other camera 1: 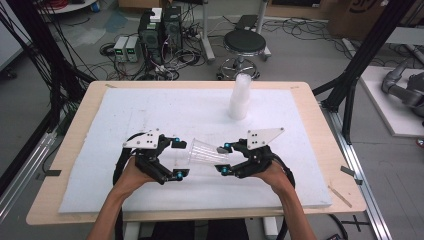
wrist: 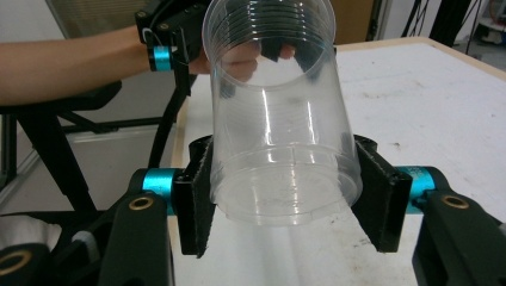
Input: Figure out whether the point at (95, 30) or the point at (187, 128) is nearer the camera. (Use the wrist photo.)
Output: the point at (187, 128)
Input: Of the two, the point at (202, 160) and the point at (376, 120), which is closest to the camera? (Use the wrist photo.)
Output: the point at (202, 160)
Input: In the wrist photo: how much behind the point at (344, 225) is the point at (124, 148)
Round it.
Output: 98cm
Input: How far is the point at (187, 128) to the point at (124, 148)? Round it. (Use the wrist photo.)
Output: 99cm
